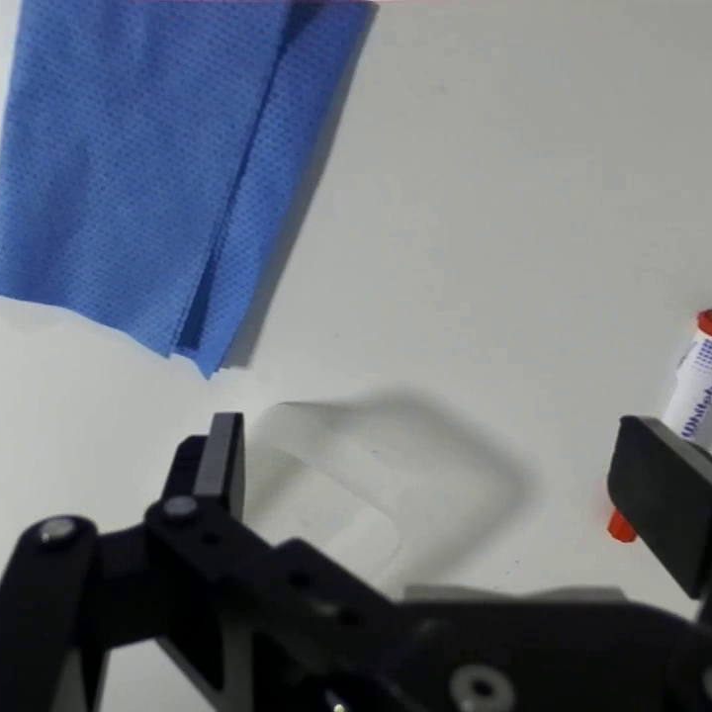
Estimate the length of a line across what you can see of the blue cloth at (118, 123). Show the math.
True size ≈ 13.1 cm
Edges: (11, 80), (293, 193)
Apparent size = √((293 - 11)² + (193 - 80)²) = 304 px
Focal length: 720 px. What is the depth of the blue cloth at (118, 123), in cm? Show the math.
Depth = focal length · true size / apparent size = 720 · 13.1 / 304 = 31.0 cm
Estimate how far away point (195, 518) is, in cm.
11.4
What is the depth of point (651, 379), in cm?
35.6
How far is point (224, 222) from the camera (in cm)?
34.2
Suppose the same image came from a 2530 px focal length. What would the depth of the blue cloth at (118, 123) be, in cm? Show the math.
Depth = focal length · true size / apparent size = 2530 · 13.1 / 304 = 109.0 cm
